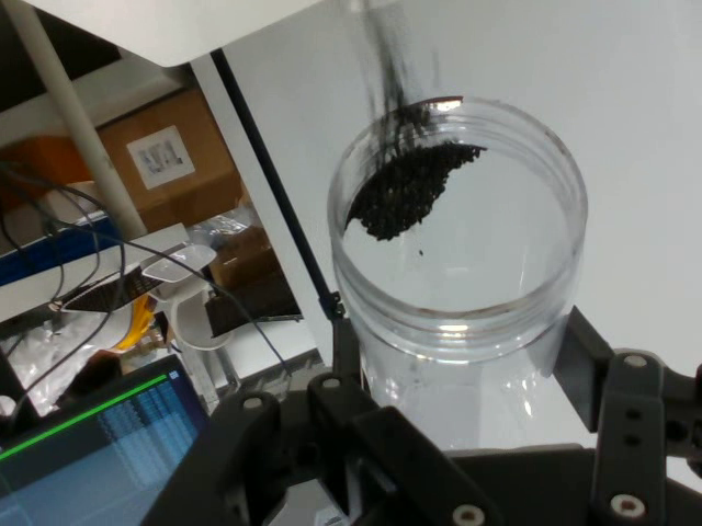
| pixel <121, 127> vs pixel <131, 413> closest | Pixel <131, 413> |
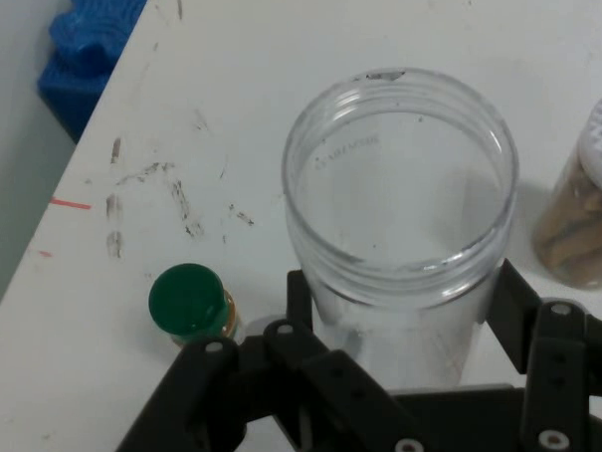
| the small green-capped bottle at <188, 302> vs pixel <7, 137> closest | The small green-capped bottle at <188, 302> |
